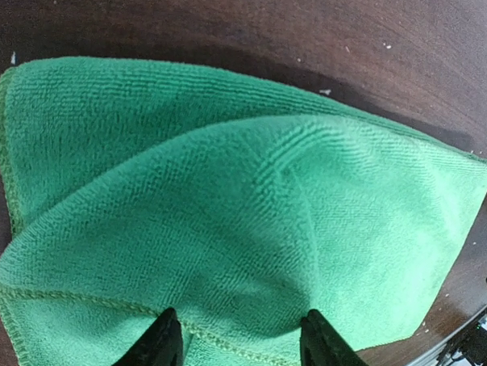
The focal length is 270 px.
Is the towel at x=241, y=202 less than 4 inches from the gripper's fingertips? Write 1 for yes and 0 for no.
1
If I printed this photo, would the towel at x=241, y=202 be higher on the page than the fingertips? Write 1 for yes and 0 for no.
1
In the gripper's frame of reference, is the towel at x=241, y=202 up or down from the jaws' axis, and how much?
up 1.9 inches
